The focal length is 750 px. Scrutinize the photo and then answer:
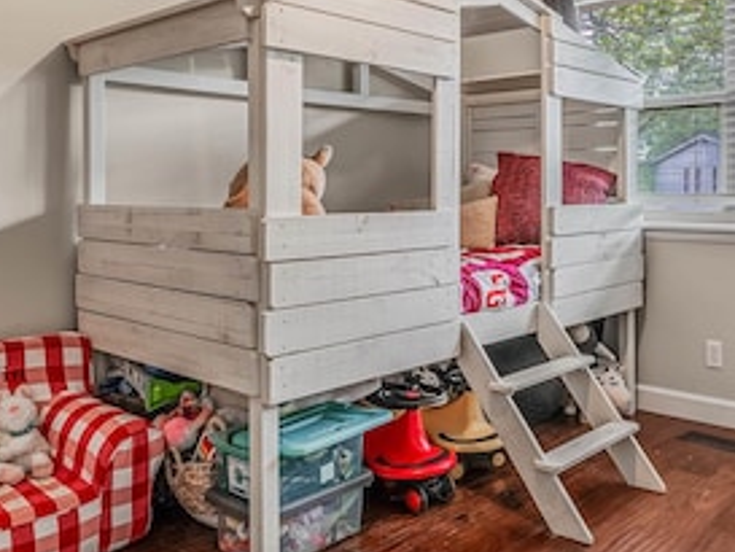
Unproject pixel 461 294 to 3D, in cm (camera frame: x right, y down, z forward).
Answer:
(34, 6, 262)

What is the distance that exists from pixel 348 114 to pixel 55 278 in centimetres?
160

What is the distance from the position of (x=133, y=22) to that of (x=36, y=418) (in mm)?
1316

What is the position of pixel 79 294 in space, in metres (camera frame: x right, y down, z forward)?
(-1.02, 0.05, 2.91)

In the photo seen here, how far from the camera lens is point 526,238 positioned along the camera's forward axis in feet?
11.0

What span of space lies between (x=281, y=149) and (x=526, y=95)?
213cm

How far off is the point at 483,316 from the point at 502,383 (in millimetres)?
294

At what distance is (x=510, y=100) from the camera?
12.8 ft

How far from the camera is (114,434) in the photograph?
7.96ft

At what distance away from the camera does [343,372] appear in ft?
7.47

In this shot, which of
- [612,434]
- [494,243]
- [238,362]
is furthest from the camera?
[494,243]

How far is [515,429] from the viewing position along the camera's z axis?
2.46m

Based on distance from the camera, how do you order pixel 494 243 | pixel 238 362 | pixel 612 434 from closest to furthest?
pixel 238 362
pixel 612 434
pixel 494 243

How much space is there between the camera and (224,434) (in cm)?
243

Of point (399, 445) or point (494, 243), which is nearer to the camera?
point (399, 445)

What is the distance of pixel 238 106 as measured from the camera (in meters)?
3.31

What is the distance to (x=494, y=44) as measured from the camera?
13.5 ft

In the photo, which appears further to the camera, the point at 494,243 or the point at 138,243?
the point at 494,243

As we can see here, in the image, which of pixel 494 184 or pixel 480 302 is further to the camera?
pixel 494 184

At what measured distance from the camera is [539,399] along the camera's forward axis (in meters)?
3.52

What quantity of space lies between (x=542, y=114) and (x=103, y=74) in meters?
1.63

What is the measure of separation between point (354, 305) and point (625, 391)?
5.43ft

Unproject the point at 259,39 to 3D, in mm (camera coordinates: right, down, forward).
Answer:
(-282, -648, 2023)
